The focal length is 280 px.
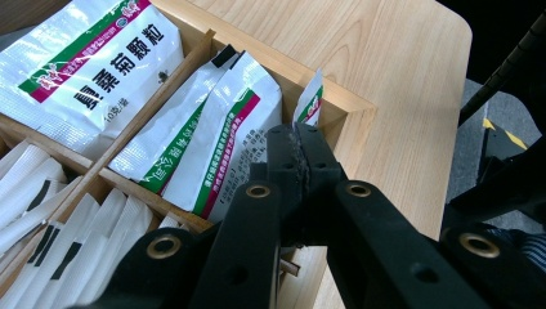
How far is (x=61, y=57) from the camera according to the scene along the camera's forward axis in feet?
0.315

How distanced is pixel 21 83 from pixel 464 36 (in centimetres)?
36.9

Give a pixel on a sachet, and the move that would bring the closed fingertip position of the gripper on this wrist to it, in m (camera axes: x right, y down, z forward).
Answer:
[309, 102], offset (0.004, -0.022, -0.005)

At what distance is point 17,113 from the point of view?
0.280 ft

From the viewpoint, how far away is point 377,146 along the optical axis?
21.3cm

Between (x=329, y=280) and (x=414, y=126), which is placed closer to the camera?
(x=329, y=280)

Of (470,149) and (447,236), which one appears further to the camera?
(470,149)

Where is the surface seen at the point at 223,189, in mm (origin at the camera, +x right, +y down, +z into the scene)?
(-18, 12, 100)

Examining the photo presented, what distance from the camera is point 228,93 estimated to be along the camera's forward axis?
0.112 m

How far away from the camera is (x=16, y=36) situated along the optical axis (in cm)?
11.2

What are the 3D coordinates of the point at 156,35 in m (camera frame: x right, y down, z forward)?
(-0.048, -0.049, 0.114)

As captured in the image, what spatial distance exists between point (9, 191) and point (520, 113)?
1700 millimetres

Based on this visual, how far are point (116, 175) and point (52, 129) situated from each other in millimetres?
27

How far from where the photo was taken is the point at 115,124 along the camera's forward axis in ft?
0.342

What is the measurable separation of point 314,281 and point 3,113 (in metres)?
0.109

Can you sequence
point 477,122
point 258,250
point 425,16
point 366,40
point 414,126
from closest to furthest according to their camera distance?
point 258,250
point 414,126
point 366,40
point 425,16
point 477,122

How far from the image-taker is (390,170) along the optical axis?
0.207m

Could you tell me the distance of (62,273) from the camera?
0.244 ft
